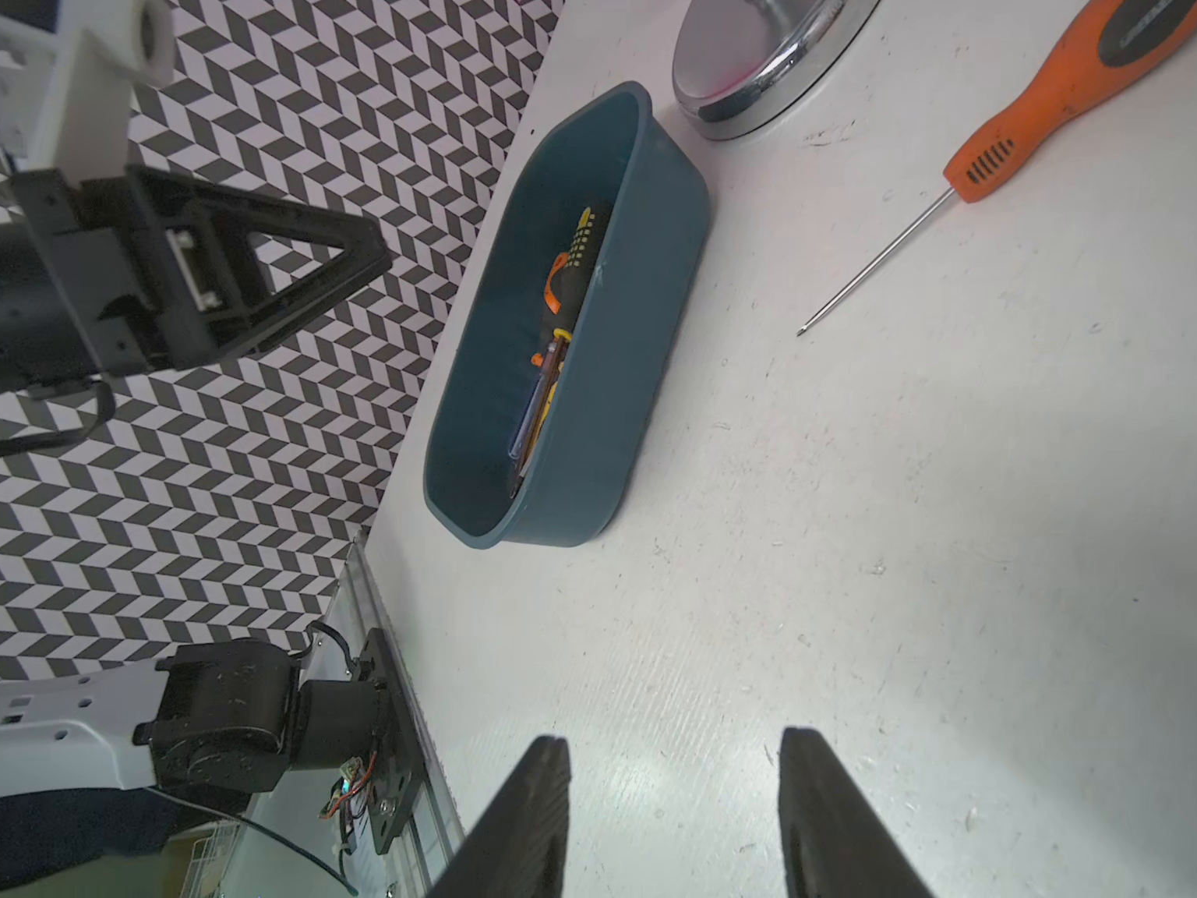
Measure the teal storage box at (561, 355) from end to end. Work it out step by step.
True size: about 21.2 cm
Edges: (502, 540), (646, 91)
Size in pixels = sqrt((646 - 502)^2 + (540 - 91)^2) = 472 px
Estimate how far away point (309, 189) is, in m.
0.521
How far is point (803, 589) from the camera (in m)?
0.192
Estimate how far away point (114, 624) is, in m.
0.528
